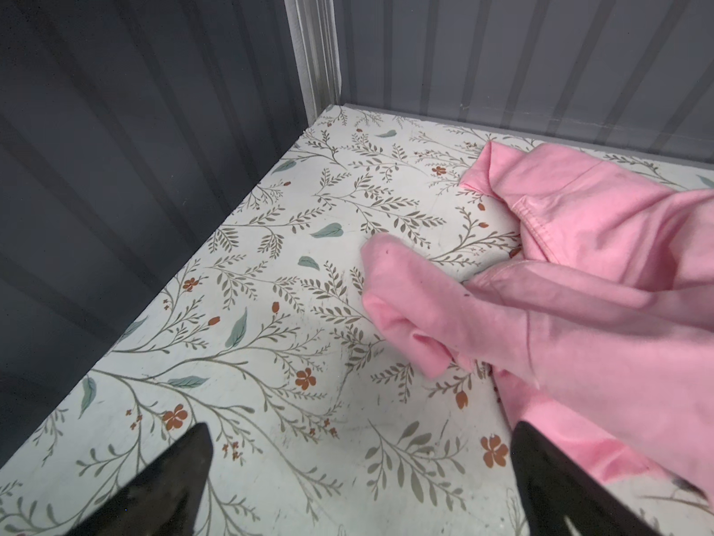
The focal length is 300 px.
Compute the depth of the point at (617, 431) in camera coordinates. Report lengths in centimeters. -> About 14.0 cm.
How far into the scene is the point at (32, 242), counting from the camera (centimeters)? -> About 21.2 cm.
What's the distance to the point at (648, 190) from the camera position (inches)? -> About 9.1 in.
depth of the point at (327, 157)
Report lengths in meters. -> About 0.364 m.
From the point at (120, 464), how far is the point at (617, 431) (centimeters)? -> About 28.2 cm.
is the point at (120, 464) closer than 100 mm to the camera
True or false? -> False.
